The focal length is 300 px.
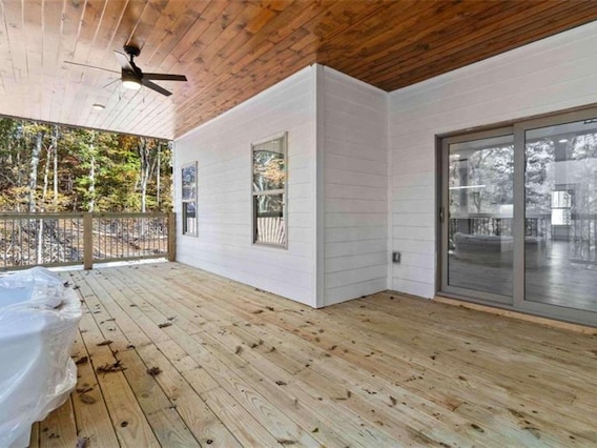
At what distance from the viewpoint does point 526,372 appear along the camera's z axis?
2028mm

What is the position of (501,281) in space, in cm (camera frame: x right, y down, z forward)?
(229, 64, 334)

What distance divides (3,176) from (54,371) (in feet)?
40.5

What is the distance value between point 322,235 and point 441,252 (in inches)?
62.4

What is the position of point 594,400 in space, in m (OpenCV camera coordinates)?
(1.72, 1.02, 1.71)

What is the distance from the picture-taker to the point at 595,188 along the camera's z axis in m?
2.74

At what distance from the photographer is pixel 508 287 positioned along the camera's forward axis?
328cm

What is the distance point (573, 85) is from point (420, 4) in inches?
65.2

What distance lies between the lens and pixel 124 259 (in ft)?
22.1

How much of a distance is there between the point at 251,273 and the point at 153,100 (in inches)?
120

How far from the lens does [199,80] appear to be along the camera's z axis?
402 centimetres

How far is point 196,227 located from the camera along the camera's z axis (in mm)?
6456

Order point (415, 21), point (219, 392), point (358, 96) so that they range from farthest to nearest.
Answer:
point (358, 96) > point (415, 21) > point (219, 392)

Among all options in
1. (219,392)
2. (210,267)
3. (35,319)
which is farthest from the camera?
(210,267)

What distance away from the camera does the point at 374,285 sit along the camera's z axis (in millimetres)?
4116

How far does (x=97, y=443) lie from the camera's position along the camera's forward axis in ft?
4.77

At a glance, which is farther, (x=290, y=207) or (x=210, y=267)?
(x=210, y=267)

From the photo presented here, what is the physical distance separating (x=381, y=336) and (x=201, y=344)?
1557 mm

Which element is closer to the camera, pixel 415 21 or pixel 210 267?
pixel 415 21

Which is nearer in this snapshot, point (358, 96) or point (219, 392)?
point (219, 392)

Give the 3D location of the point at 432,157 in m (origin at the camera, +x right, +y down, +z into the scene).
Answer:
(1.71, -0.85, 3.81)

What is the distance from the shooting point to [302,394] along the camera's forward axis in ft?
6.00

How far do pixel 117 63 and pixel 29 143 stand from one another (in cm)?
977
